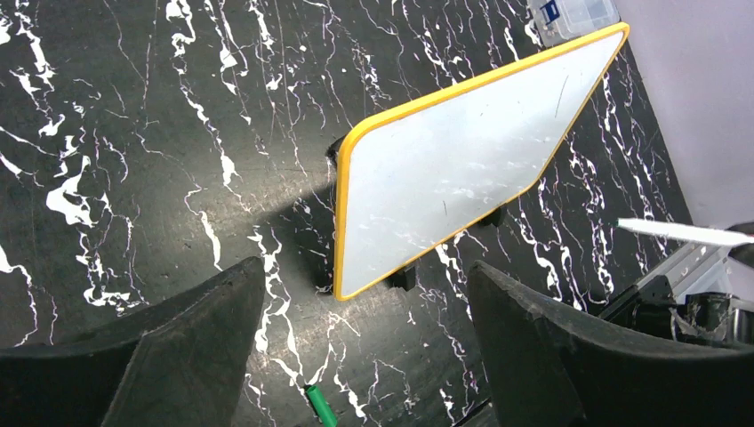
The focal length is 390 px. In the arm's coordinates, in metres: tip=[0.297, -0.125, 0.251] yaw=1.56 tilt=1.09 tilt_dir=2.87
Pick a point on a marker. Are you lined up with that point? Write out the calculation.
Marker: at (686, 233)
Going straight down, the gripper lands at: (256, 269)
Gap right in the picture ≈ 0.222 m
Gap up in the picture ≈ 0.021 m
Picture right, in the arm's axes = (cos(yaw), sin(yaw)) = (cos(1.56), sin(1.56)) = (0.011, 1.000)
Picture up, in the arm's axes = (-sin(yaw), cos(yaw)) = (-1.000, 0.011)
Move = gap right × picture right + gap up × picture up = 0.222 × (0.011, 1.000) + 0.021 × (-1.000, 0.011) = (-0.019, 0.222) m
Target = tip + move = (0.297, -0.125) + (-0.019, 0.222) = (0.278, 0.097) m
Distance to move = √((-0.019)² + 0.222²) = 0.223 m
Lined up (within 0.02 m)? 0.223 ≥ 0.02, so no
